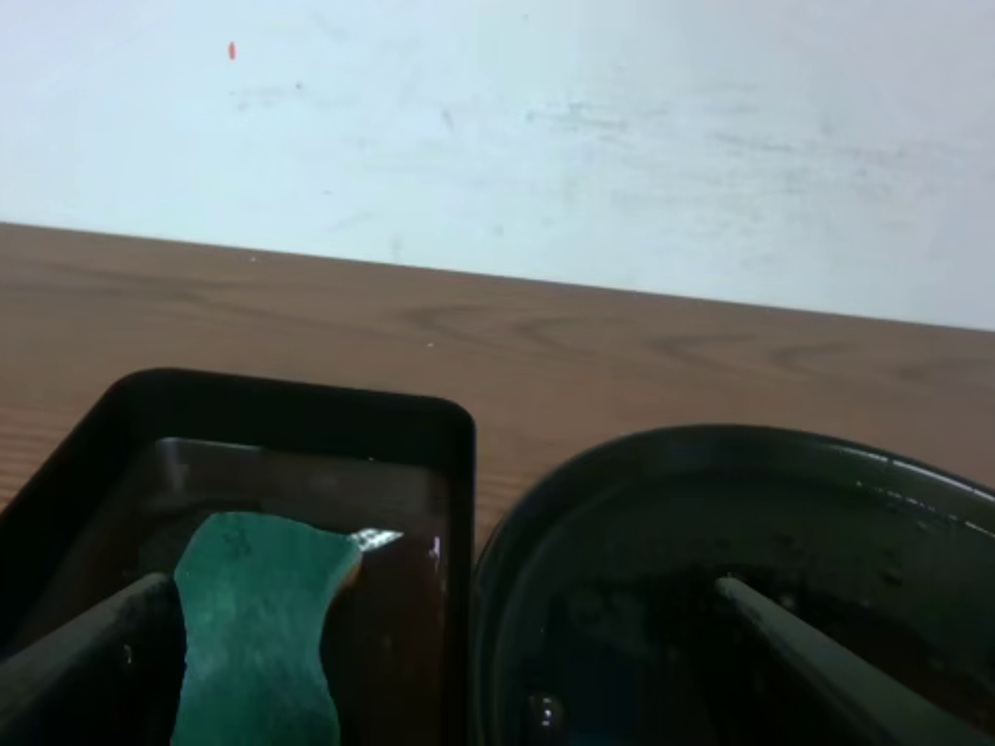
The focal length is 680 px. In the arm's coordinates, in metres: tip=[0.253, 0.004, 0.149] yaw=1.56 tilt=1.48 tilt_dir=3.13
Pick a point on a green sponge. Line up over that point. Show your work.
Green sponge: pixel (264, 566)
Where the gripper would land: below the picture
Offset right in the picture ≈ -0.055 m
Offset up in the picture ≈ 0.120 m
Picture right, in the arm's axes = (cos(yaw), sin(yaw)) = (cos(1.56), sin(1.56)) = (0.011, 1.000)
Picture up, in the arm's axes = (-sin(yaw), cos(yaw)) = (-1.000, 0.011)
Move = offset right × picture right + offset up × picture up = -0.055 × (0.011, 1.000) + 0.120 × (-1.000, 0.011) = (-0.121, -0.054) m
New position = tip + move = (0.253, 0.004) + (-0.121, -0.054) = (0.132, -0.050) m
Distance to move = √((-0.121)² + (-0.054)²) = 0.133 m
Lined up before the move (within 0.02 m)? 0.133 ≥ 0.02, so no
